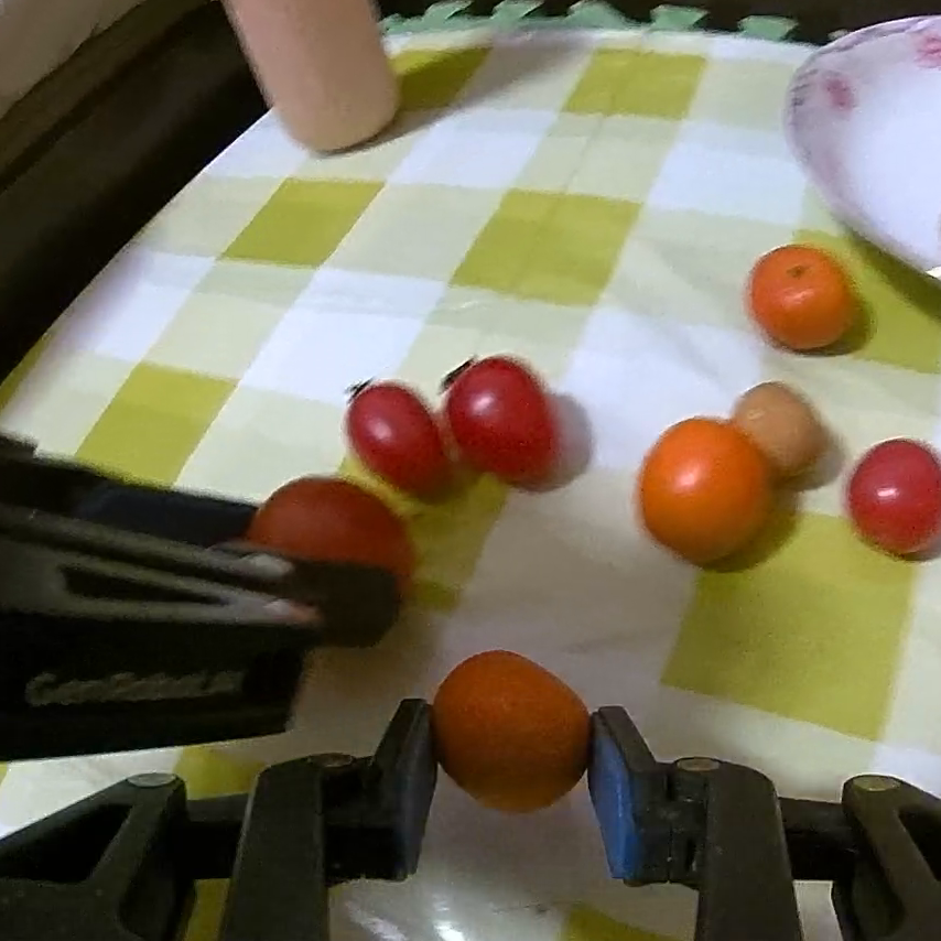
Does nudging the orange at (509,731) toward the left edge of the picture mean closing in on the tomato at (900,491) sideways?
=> no
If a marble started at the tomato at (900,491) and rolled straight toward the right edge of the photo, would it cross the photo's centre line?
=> no
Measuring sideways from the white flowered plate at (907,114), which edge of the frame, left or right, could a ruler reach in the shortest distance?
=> right
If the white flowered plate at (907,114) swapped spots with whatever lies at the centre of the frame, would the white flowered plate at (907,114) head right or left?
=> left
